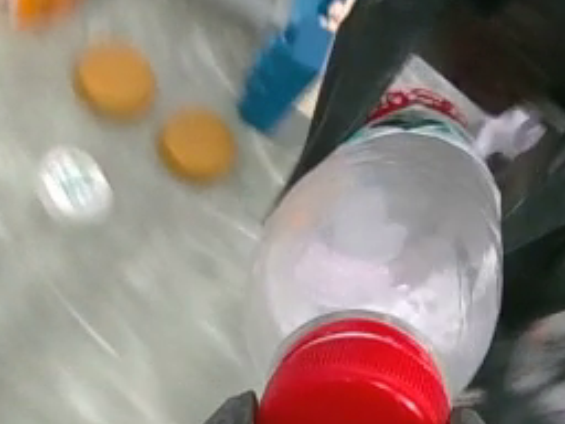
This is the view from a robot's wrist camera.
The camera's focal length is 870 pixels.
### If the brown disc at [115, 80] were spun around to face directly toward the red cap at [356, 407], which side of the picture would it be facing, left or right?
right

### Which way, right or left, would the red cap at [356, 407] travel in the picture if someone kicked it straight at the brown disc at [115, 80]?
left

